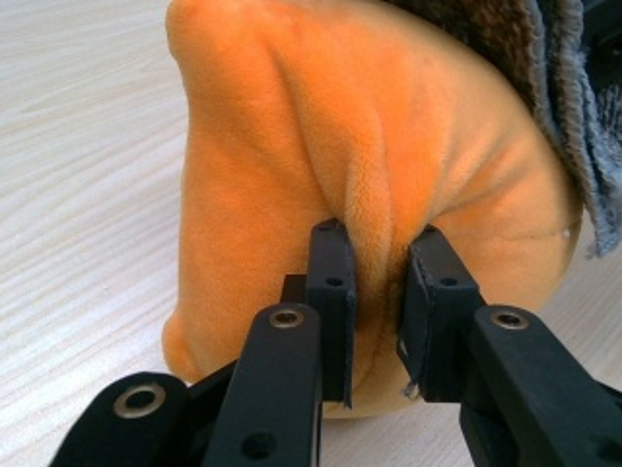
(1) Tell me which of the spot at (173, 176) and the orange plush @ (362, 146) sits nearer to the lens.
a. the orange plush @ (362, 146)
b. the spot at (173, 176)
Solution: a
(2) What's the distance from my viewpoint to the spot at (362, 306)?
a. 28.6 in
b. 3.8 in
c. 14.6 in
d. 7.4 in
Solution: b
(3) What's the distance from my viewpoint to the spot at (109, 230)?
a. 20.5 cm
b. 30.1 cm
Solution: a
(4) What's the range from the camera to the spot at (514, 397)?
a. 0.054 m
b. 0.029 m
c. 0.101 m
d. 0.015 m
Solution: a
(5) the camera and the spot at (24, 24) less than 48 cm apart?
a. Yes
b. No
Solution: a
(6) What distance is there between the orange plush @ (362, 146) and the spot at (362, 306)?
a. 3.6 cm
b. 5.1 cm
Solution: a
